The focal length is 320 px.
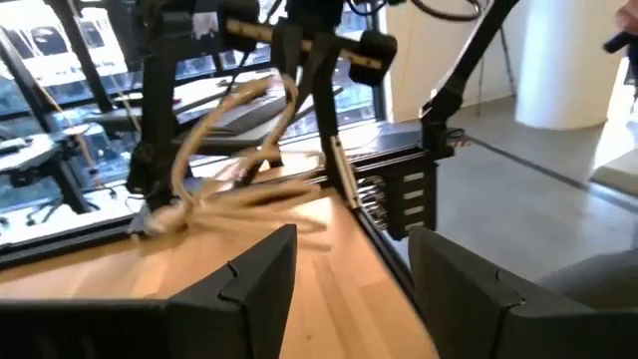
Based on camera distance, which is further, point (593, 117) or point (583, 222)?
point (593, 117)

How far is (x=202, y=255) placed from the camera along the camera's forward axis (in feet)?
1.834

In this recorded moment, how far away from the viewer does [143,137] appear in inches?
21.80

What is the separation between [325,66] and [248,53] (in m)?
0.089

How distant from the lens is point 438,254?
0.271 feet

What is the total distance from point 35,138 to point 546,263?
3021mm

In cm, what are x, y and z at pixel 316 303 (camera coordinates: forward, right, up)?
(42.9, -0.7, -16.1)

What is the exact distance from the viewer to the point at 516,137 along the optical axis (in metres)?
2.816

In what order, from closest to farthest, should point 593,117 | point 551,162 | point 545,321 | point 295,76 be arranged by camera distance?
point 545,321 → point 295,76 → point 551,162 → point 593,117

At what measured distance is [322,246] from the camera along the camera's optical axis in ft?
1.748

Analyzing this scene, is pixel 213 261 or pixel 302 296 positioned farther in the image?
pixel 213 261

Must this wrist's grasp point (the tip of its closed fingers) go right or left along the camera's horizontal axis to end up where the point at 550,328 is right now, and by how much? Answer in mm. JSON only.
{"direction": "right", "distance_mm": 24}

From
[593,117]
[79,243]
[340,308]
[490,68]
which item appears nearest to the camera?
[340,308]

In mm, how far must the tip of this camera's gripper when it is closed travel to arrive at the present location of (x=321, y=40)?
287

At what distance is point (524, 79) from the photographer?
2.865 meters

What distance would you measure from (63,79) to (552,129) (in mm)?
4386

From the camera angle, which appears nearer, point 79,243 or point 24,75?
point 79,243

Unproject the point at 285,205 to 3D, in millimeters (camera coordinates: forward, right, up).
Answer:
(673, -76, -48)

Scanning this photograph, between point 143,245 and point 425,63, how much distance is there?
3.186 metres

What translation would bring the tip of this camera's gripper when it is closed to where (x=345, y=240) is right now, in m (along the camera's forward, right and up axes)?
(0.431, 0.029, -0.078)

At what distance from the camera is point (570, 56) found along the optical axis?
97.91 inches

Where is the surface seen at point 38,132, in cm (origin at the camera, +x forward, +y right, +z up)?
(295.9, -263.0, 47.0)

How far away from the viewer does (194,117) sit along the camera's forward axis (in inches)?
39.10

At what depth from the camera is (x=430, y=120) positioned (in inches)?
28.28

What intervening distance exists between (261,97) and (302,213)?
0.742 meters

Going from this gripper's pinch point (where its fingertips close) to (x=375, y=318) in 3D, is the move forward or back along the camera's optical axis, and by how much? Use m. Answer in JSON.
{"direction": "forward", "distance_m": 0.285}

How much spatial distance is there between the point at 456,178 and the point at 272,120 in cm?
178.0
